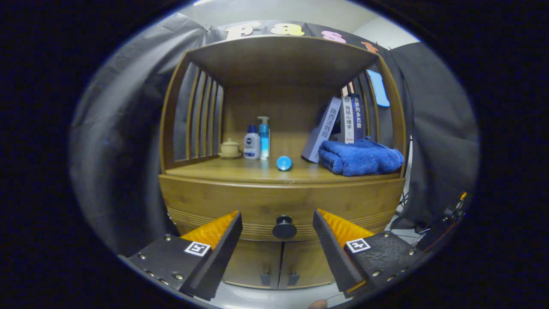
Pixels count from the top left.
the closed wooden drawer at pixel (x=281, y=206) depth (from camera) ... 220 millimetres
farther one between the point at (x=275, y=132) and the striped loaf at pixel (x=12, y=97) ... No striped loaf visible
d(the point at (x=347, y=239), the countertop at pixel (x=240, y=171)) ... 247 millimetres
